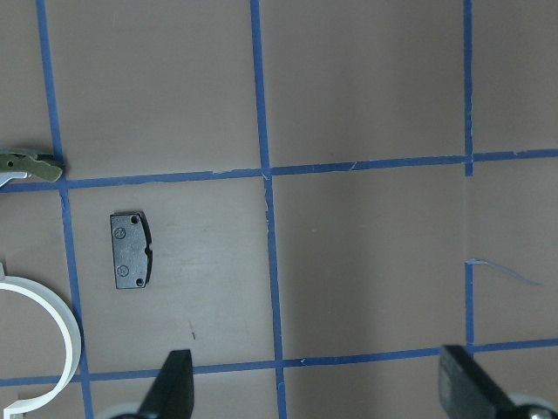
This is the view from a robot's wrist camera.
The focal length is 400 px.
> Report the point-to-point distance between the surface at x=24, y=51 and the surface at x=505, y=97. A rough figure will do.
approximately 558 mm
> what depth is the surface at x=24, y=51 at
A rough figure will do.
approximately 457 mm
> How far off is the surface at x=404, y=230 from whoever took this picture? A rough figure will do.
approximately 492 mm
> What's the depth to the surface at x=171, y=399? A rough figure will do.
approximately 119 mm
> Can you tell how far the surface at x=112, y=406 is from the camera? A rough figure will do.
approximately 506 mm
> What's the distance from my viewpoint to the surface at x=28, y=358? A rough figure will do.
approximately 495 mm
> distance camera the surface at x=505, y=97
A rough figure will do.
approximately 477 mm
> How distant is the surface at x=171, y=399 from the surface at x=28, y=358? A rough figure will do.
approximately 485 mm
